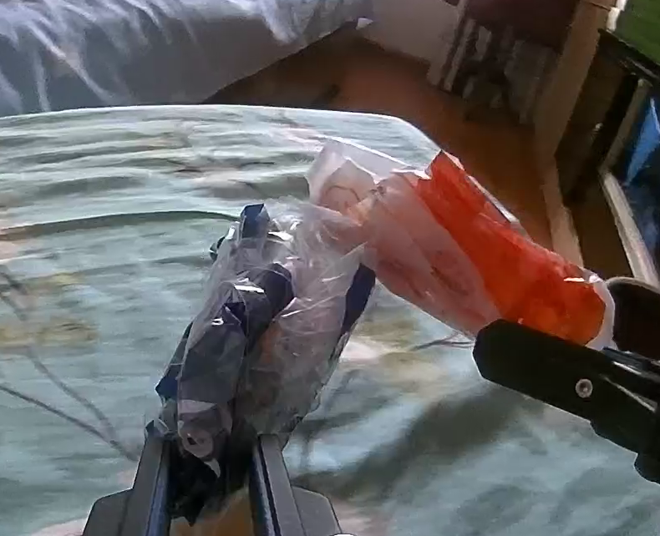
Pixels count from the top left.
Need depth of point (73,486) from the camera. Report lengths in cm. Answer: It's roughly 13.9 cm from the lens.
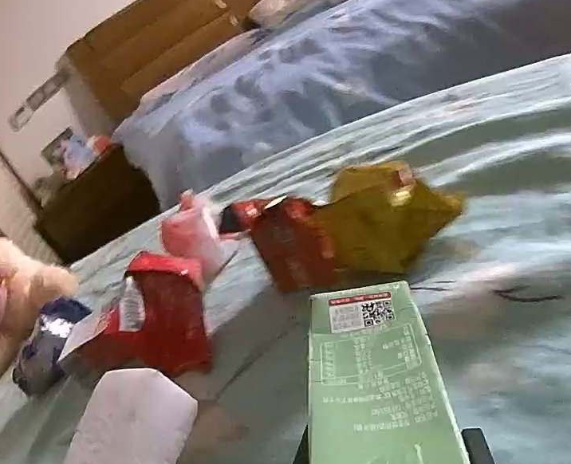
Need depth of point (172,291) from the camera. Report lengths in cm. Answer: It's roughly 24.5 cm from the lens.
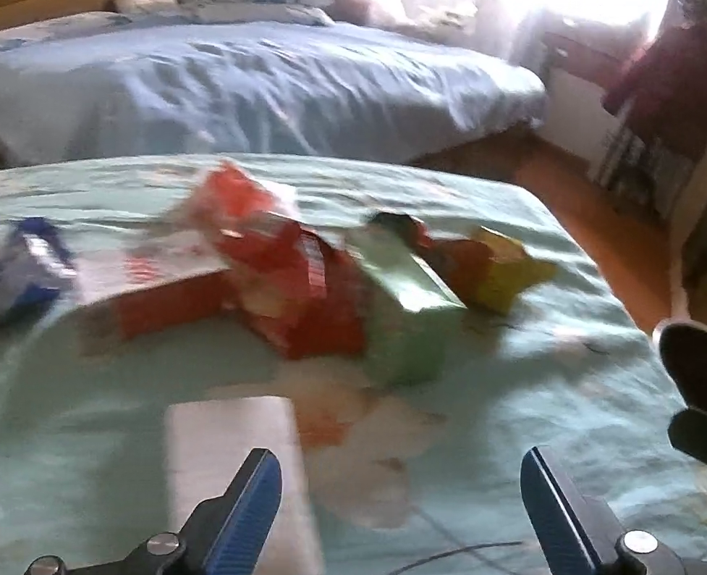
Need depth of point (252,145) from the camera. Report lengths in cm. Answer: It's roughly 58.2 cm from the lens.
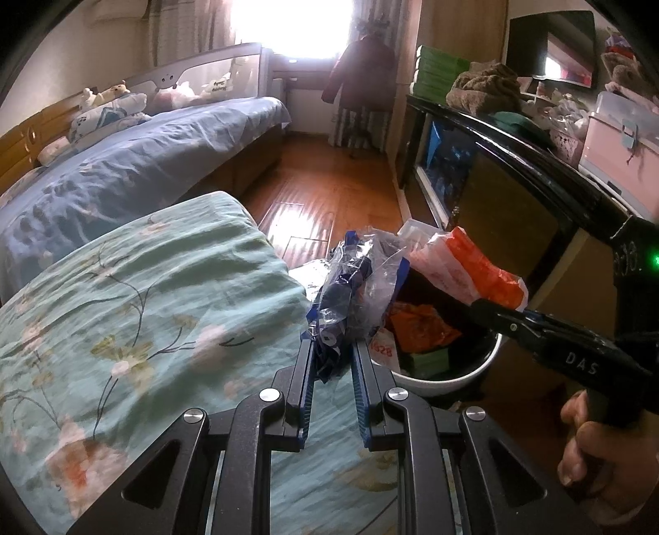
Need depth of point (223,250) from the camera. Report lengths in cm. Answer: It's roughly 24.4 cm from the lens.
